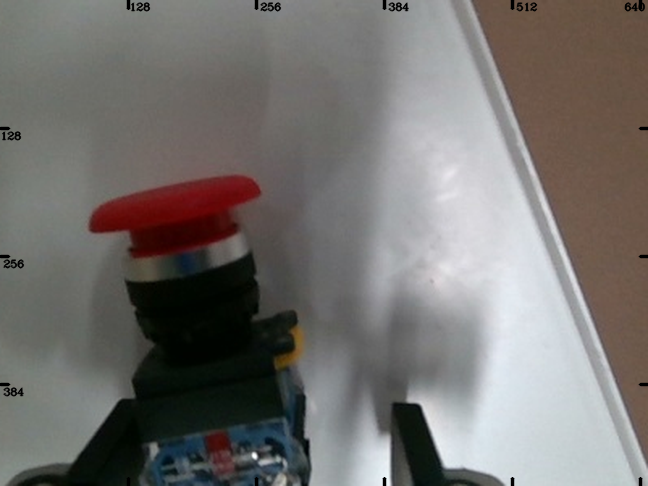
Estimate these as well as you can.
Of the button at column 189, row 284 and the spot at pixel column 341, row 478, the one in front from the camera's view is the button at column 189, row 284.
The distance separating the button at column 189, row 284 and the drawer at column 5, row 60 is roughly 0.085 meters.
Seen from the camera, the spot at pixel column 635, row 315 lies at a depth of 0.224 meters.
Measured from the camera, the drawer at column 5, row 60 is 0.167 meters away.
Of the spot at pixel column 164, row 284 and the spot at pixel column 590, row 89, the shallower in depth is the spot at pixel column 164, row 284.
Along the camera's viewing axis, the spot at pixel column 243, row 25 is 0.164 meters out.
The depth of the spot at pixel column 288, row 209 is 0.172 meters.
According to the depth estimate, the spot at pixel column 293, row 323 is 0.162 meters from the camera.
